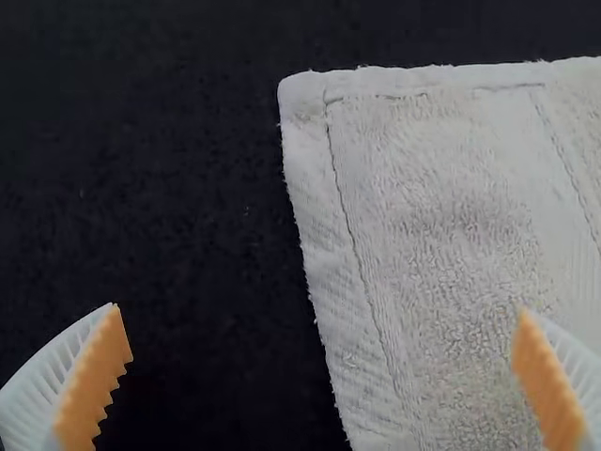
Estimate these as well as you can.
Is the point at (542, 278) set back farther from the camera than the point at (256, 24)? Answer in JSON.
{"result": false}

Find the distance between the point at (202, 17) and the camera. Report lengths in inches. Answer in JSON.
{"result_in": 6.3}

What's the depth to the towel at pixel (441, 236)? Report lengths in inches. Answer in JSON.
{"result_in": 5.2}

